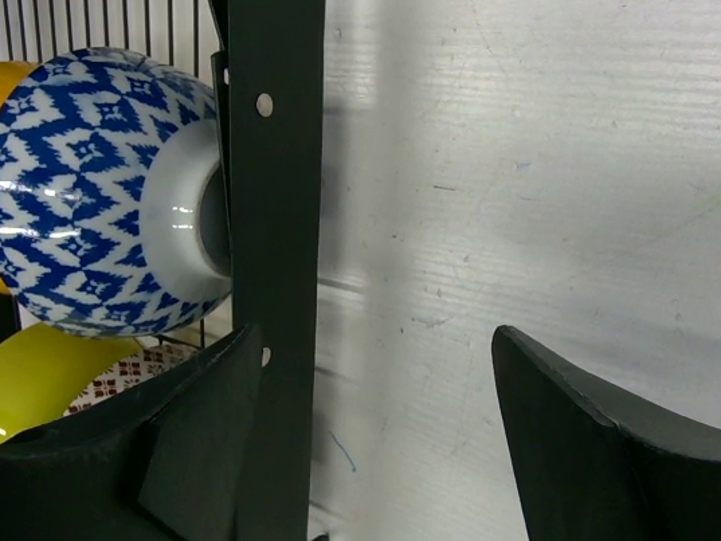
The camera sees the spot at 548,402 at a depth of 9.9 centimeters.
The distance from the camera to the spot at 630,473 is 6.6 centimeters.
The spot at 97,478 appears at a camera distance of 6.5 centimeters.
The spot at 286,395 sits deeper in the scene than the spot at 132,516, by 9.7 centimeters.
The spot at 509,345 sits 12.8 centimeters from the camera.
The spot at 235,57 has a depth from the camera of 13.2 centimeters.
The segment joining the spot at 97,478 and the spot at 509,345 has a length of 9.4 centimeters.
